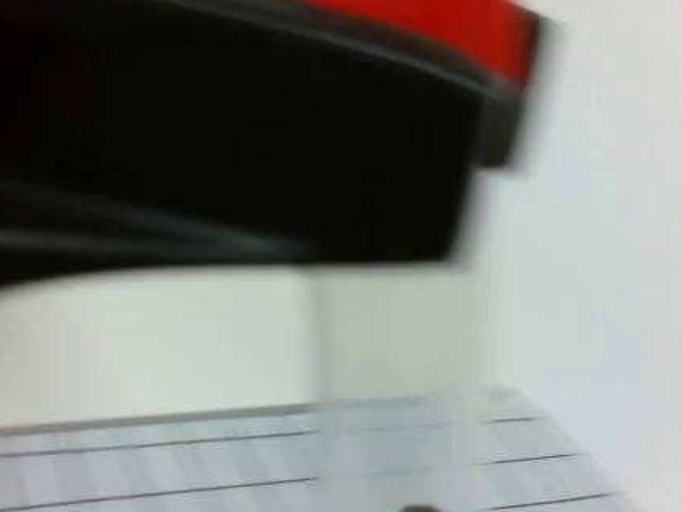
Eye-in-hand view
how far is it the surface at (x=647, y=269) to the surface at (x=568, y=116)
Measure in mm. It's about 136 mm.
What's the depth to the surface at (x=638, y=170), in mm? The depth is 689 mm.
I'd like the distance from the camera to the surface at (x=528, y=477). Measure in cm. Roughly 68.8 cm from the viewpoint.
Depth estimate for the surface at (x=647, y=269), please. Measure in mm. The camera is 683 mm from the surface at (x=647, y=269).
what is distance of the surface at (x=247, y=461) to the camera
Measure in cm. Looks like 62.8 cm.
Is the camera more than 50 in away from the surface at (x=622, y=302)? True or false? false
